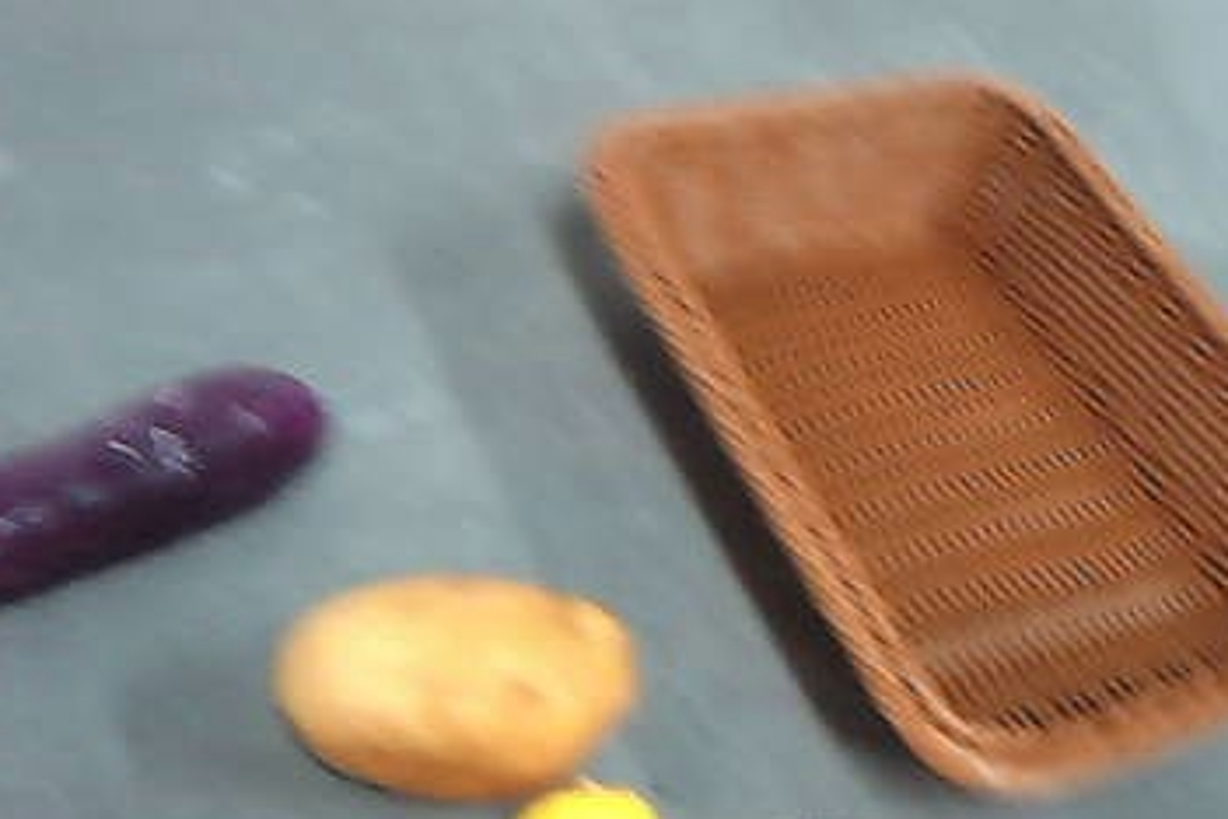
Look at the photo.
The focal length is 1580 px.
**Question:** Reading the picture downward from its upper edge, which comes last, the potato or the eggplant?
**Answer:** the potato

**Question:** Starting from the centre of the picture, which direction leads away from the eggplant, right or left?
**Answer:** right

**Question:** A crop window starts centred on the image; to bring it closer to the eggplant, should it slide left or right?
**Answer:** left

